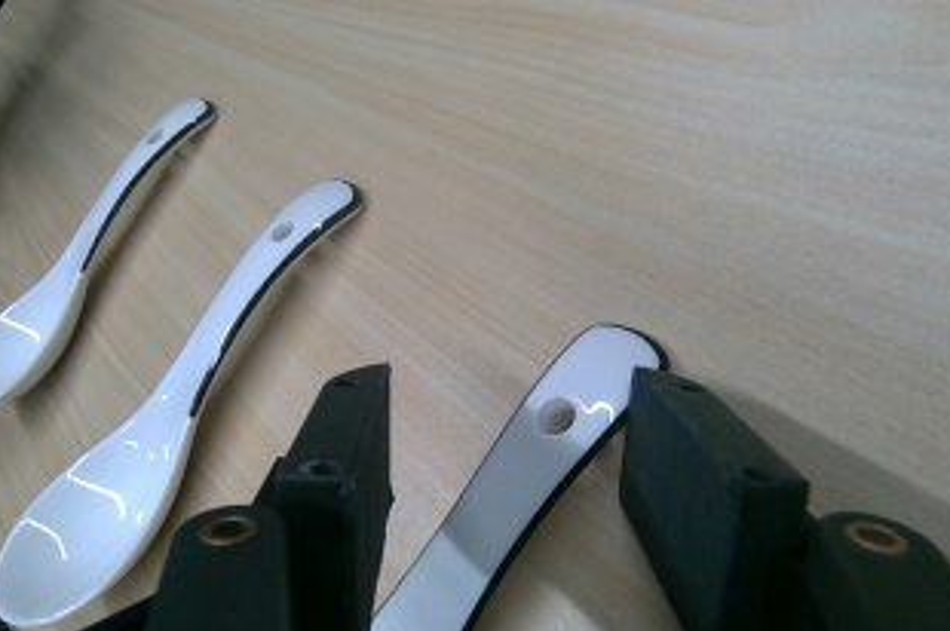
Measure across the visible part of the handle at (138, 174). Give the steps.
Real size: about 7.3 cm
Edges: (61, 267), (200, 100)
Apparent size = sqrt((200 - 61)^2 + (267 - 100)^2) = 217 px
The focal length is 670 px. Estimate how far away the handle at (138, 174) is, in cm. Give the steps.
Distance from the camera = focal length * real size / apparent size = 670 * 7.3 / 217 = 22.5 cm
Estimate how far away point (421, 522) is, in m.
0.130
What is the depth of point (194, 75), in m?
0.238
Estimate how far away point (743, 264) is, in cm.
10.9
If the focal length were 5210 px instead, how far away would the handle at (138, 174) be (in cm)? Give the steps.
Distance from the camera = focal length * real size / apparent size = 5210 * 7.3 / 217 = 175.3 cm
